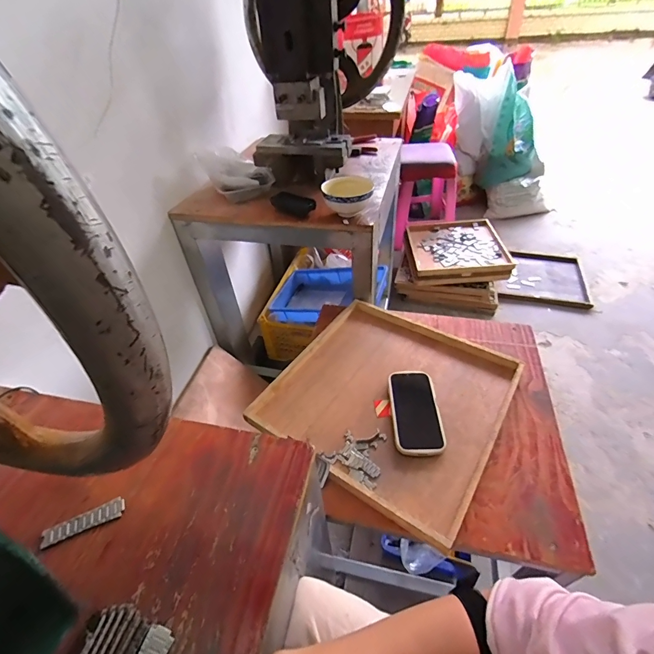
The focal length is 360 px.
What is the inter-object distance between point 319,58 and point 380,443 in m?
0.824

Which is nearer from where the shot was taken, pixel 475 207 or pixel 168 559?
pixel 168 559

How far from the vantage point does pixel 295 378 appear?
737 mm

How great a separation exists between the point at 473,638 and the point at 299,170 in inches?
35.70

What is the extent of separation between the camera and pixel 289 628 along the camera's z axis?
379 millimetres

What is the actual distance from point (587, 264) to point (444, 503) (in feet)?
5.923

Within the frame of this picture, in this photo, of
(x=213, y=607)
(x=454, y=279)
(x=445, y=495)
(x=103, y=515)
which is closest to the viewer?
(x=213, y=607)

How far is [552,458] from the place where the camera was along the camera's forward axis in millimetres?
604

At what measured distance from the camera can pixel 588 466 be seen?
3.605 feet

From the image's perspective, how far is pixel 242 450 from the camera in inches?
16.18

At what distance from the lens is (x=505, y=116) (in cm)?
205.0

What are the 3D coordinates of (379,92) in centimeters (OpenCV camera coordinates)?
(24.0, -106.6, 162.8)

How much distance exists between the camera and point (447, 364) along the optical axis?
752 mm

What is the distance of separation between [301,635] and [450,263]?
4.787 feet

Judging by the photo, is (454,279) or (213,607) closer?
(213,607)

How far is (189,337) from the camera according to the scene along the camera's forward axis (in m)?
1.031

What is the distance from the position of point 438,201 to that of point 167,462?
84.92 inches

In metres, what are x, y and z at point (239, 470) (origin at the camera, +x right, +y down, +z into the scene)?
(-0.096, 0.157, 0.394)

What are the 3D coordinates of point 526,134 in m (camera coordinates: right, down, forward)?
(1.150, -1.111, 2.072)

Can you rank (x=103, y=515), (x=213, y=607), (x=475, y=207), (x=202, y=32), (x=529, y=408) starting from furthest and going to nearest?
(x=475, y=207) → (x=202, y=32) → (x=529, y=408) → (x=103, y=515) → (x=213, y=607)

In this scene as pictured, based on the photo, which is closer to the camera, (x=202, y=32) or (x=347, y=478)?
(x=347, y=478)

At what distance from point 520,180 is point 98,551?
2524mm

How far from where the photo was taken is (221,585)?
320mm
